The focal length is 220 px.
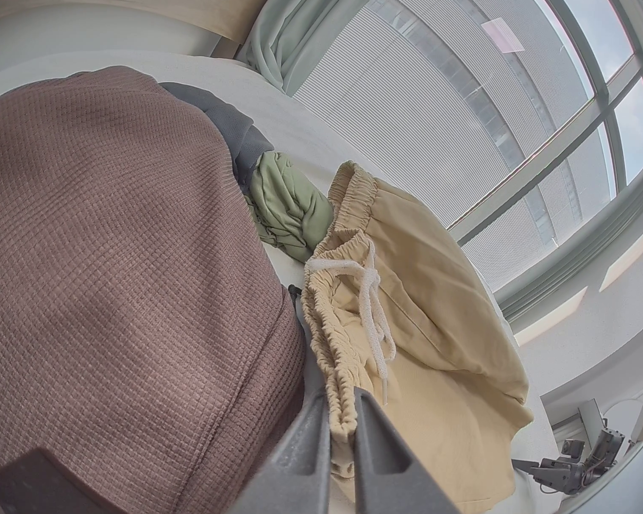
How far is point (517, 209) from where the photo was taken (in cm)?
112.0

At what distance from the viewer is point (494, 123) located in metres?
0.95

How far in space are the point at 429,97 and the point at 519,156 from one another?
0.72 m

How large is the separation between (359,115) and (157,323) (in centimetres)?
124.6

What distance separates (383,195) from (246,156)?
5.04 inches

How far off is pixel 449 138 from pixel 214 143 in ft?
4.41

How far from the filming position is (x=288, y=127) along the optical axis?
0.46 metres

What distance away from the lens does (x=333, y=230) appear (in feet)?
0.65

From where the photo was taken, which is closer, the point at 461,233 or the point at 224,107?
the point at 224,107

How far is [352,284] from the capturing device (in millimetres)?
159

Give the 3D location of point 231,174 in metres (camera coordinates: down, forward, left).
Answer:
(-0.059, 0.148, 0.064)

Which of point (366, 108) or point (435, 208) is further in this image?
point (435, 208)

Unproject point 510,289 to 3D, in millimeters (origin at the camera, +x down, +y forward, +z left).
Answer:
(239, 1412, -1535)

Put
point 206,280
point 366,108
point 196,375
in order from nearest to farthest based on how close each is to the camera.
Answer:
point 196,375 → point 206,280 → point 366,108

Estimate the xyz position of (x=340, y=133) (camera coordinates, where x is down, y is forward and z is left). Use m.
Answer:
(-0.655, 1.088, -0.095)

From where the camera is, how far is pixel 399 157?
3.775 ft

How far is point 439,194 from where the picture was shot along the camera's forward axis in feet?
4.16

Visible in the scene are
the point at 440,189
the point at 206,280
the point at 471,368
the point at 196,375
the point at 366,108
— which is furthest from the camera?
the point at 440,189

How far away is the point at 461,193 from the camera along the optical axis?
4.084 ft

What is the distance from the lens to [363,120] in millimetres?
1043

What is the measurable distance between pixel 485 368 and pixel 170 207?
0.30 m

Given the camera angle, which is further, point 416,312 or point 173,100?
point 416,312

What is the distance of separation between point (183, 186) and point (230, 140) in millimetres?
90
